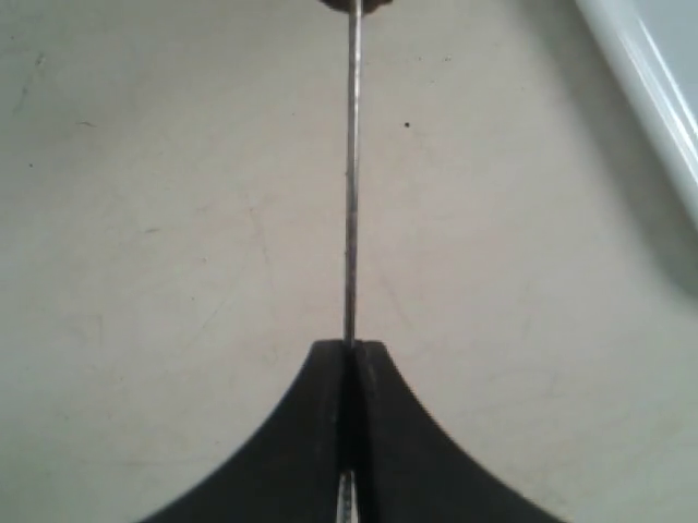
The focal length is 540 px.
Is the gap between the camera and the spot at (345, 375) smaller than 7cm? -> No
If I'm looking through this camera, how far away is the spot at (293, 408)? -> 8.6cm
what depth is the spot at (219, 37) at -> 19.4cm
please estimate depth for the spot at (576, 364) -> 18.4cm
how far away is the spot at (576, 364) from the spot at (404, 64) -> 11.9cm
